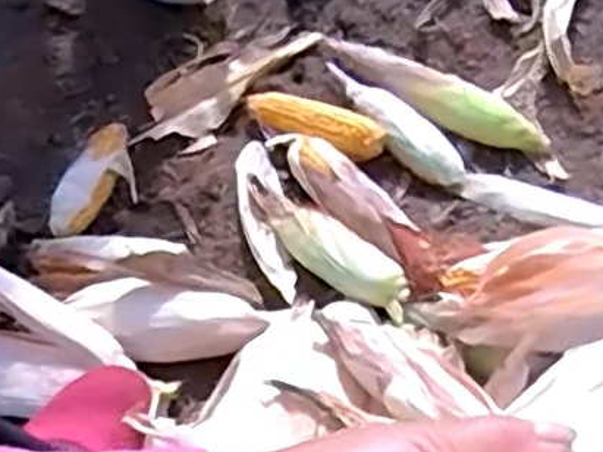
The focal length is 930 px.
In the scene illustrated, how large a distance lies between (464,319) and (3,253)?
0.473 metres

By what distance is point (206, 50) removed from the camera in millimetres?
1151

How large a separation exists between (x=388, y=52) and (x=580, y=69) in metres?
0.227

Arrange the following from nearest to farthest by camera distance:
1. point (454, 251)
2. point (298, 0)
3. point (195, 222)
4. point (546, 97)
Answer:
point (454, 251), point (195, 222), point (546, 97), point (298, 0)

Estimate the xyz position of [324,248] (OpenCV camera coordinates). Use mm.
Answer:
(23, 22, 901)

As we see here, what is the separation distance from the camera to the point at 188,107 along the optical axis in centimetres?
111.3

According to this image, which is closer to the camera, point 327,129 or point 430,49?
point 327,129

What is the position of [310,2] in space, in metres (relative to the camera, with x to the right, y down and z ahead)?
(0.012, -0.304, 1.263)

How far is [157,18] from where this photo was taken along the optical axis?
1209 millimetres

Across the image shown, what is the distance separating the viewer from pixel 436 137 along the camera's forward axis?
103.2cm

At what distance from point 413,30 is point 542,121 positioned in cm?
21.7

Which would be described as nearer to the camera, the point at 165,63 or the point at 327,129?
the point at 327,129

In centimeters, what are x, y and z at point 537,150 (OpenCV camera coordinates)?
(26.3, -8.4, 103.4)

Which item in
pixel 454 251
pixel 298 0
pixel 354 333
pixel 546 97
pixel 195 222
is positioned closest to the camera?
pixel 354 333

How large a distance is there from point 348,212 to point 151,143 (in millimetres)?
296

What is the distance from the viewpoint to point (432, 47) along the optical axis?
1.164 m

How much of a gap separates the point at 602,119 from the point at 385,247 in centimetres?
34.3

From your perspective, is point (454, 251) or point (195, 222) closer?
point (454, 251)

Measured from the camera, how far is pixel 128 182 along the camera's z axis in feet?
3.429

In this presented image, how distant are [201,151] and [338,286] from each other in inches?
11.31

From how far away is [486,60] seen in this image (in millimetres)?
1149

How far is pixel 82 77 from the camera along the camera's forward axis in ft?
3.797

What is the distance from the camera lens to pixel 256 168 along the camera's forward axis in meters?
1.008
